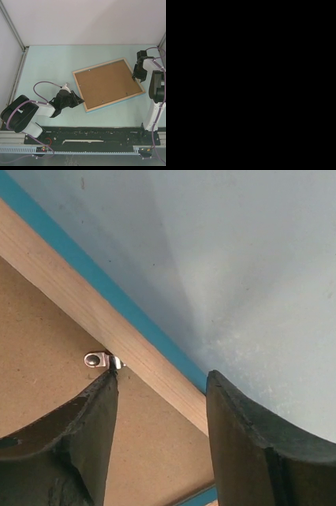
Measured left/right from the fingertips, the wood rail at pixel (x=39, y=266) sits 4.0 cm to the left.
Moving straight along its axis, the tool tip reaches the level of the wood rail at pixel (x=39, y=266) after 1.0 cm.
